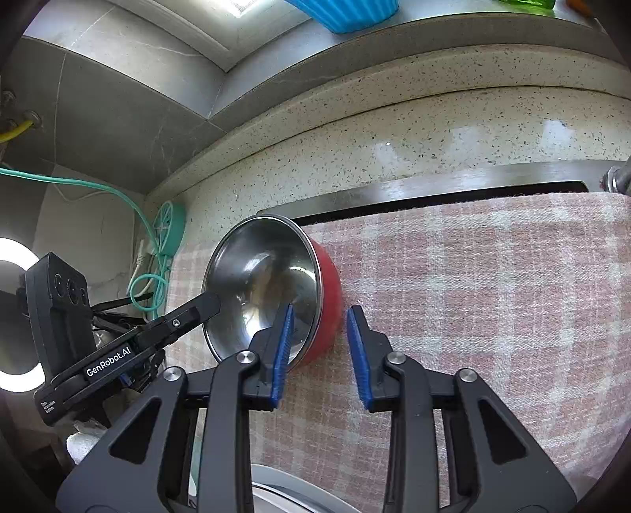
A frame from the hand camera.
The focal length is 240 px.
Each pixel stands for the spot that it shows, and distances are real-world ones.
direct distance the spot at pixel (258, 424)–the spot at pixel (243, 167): 33 centimeters
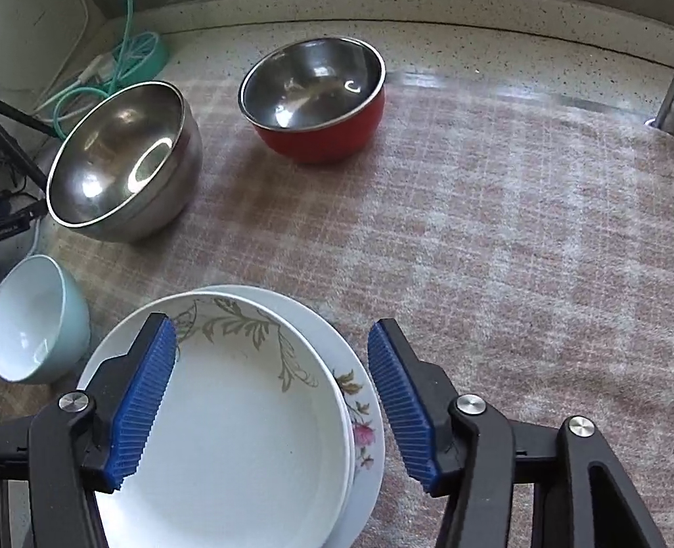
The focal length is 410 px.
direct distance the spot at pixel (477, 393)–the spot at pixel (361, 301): 9 centimeters
